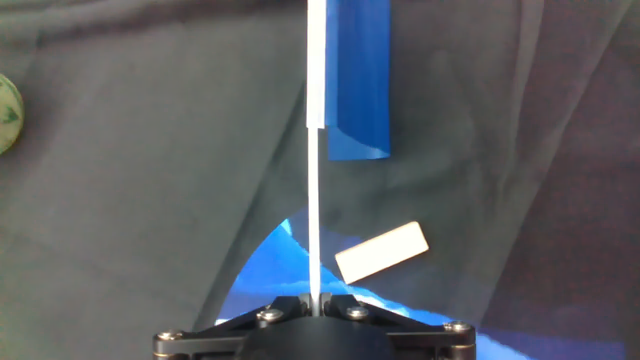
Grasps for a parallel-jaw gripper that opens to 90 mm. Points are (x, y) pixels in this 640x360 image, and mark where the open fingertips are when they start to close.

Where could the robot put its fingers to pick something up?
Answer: [[369, 225], [391, 277]]

